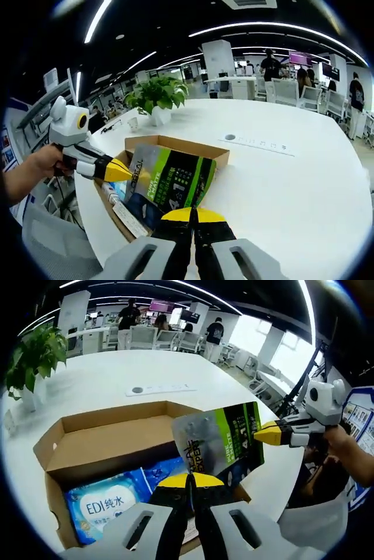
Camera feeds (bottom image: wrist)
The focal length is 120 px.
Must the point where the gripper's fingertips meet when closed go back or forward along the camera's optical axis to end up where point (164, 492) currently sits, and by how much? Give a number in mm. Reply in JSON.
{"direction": "back", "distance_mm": 51}

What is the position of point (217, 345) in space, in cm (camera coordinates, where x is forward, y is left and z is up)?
(319.5, -79.4, 220.0)

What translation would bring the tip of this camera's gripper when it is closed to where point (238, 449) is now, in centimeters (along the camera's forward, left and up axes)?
(4.1, -7.0, 0.6)

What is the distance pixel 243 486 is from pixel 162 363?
69.4 cm

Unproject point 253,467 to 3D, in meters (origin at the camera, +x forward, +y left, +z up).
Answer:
(0.187, -0.110, -0.087)

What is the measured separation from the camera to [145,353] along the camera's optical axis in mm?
722

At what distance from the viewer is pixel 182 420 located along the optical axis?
0.388ft

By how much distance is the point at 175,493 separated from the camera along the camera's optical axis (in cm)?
7.3

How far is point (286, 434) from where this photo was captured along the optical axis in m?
0.145

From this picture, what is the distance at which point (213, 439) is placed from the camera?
13.8 cm

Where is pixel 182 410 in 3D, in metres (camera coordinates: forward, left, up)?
(0.284, 0.021, 0.019)

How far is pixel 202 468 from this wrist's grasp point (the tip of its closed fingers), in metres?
0.015

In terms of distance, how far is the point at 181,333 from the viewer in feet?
8.251

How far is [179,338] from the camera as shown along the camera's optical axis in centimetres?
261.6

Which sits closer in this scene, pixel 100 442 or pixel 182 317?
pixel 100 442

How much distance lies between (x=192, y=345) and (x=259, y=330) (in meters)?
3.335

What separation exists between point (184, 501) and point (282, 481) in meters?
0.414

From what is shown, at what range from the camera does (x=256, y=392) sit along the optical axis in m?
2.021

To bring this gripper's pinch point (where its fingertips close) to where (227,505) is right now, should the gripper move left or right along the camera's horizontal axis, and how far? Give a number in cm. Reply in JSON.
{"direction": "right", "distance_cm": 2.4}

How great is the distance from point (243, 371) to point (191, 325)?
2942 mm

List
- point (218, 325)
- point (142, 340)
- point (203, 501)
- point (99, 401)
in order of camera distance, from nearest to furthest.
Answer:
1. point (203, 501)
2. point (99, 401)
3. point (142, 340)
4. point (218, 325)

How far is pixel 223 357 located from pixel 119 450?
482.0 centimetres

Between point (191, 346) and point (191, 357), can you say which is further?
point (191, 346)

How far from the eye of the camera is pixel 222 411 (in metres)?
0.149

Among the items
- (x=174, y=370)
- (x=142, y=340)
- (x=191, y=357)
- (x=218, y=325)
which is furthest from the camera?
(x=218, y=325)

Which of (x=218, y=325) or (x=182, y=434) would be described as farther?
(x=218, y=325)

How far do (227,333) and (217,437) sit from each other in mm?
6173
